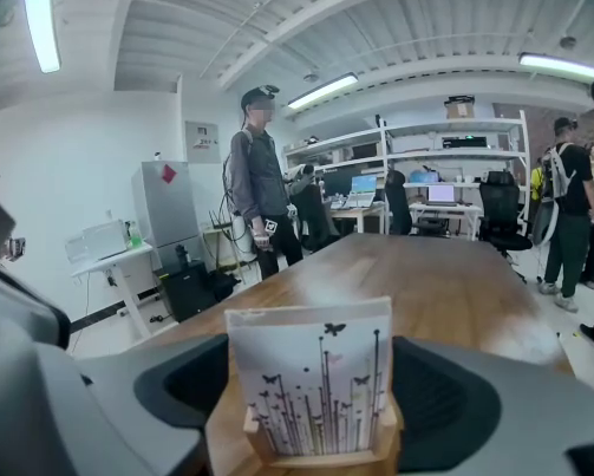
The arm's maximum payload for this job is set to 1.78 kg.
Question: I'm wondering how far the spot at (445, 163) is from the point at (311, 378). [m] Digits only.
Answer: 4.25

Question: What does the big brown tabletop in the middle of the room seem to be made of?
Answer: It seems to be made of wood.

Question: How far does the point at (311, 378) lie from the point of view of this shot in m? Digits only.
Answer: 0.07

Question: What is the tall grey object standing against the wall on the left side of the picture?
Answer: It looks like a refrigerator.

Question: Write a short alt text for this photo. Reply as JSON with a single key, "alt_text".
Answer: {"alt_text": "A wide-angle view of a workroom with a gripper near a butterfly-patterned item, a long brown table, and people standing behind it."}

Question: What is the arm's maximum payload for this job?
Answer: 1.78 kg

